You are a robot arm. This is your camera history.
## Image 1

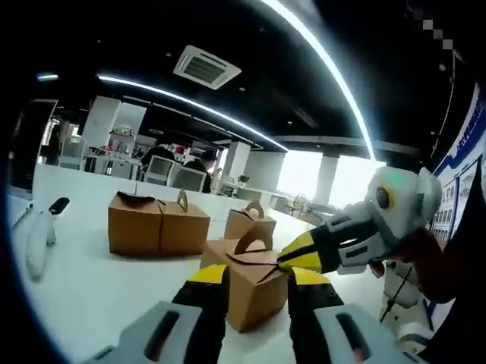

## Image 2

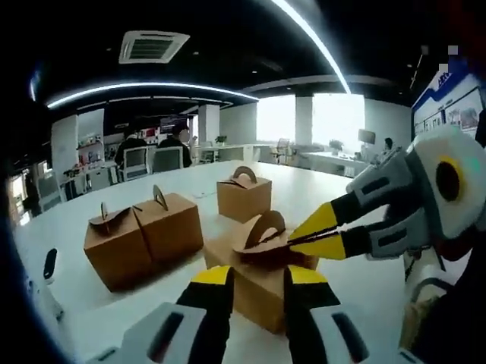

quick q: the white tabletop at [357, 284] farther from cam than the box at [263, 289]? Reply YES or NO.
YES

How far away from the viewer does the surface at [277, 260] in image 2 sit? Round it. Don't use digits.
Thirteen centimetres

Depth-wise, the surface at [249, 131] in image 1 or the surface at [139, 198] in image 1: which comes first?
The surface at [139, 198] in image 1

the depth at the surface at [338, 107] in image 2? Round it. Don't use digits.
Three hundred forty-eight centimetres

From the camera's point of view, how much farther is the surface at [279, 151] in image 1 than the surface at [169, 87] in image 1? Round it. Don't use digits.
Two hundred eighty-six centimetres

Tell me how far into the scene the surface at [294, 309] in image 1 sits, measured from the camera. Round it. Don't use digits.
Six centimetres

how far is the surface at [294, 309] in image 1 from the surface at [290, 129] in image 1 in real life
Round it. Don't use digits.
Four hundred fifty-four centimetres

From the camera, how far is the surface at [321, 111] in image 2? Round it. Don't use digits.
Three hundred eighty-one centimetres

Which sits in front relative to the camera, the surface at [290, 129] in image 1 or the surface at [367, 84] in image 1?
The surface at [367, 84] in image 1

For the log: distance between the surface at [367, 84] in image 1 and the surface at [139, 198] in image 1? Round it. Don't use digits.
Two hundred sixty-nine centimetres

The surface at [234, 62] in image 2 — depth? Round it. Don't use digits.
Two hundred forty-seven centimetres

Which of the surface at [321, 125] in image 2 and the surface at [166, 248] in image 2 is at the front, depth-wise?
The surface at [166, 248] in image 2

